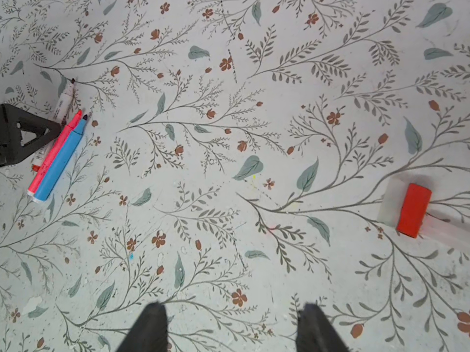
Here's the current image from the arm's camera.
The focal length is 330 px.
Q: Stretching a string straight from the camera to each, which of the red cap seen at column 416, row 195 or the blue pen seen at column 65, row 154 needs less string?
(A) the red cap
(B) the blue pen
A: (A)
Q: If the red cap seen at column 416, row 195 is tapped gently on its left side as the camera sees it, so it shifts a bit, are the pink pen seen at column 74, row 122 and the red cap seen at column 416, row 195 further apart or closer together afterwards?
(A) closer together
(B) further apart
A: (B)
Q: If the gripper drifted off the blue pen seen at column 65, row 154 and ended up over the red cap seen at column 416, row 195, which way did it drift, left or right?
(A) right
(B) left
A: (A)
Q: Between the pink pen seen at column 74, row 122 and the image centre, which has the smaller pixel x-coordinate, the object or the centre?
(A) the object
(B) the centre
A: (A)
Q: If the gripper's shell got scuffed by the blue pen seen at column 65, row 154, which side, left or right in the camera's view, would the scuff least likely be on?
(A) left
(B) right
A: (B)
